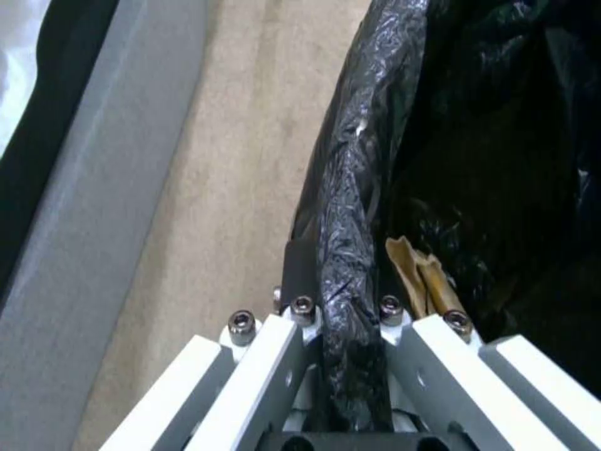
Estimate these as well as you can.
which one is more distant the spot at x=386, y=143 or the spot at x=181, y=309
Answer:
the spot at x=181, y=309
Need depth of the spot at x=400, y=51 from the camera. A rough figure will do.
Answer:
about 5 inches
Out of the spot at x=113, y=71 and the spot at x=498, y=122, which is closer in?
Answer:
the spot at x=498, y=122
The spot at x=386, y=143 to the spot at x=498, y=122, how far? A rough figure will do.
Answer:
about 5 inches
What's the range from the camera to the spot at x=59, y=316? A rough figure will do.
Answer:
about 15 inches
